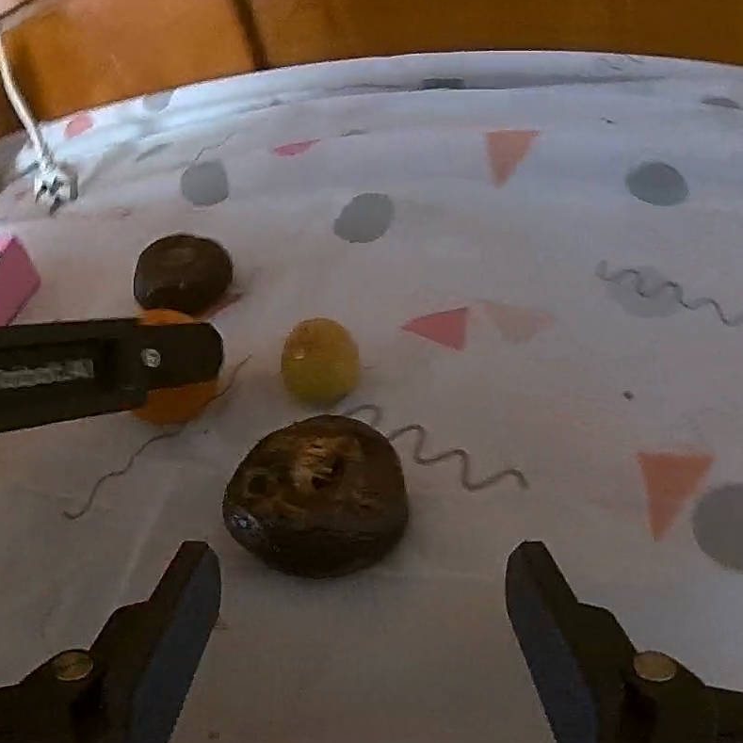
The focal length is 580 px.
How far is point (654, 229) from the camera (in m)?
0.22
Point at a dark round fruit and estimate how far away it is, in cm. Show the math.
Position in the image: (318, 501)
Opposite edges: (228, 529), (401, 472)
Apparent size = √((401 - 228)² + (529 - 472)²) = 182 px
True size ≈ 4.7 cm
Depth = focal length × true size / apparent size = 580 × 4.7 / 182 = 15.0 cm
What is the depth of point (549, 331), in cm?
19.1
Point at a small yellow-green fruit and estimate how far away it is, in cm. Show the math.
Position in the image: (318, 361)
Opposite edges: (281, 362), (359, 362)
Apparent size = 359 - 281 = 78 px
True size ≈ 2.4 cm
Depth = focal length × true size / apparent size = 580 × 2.4 / 78 = 17.8 cm
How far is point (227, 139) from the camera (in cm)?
35.7
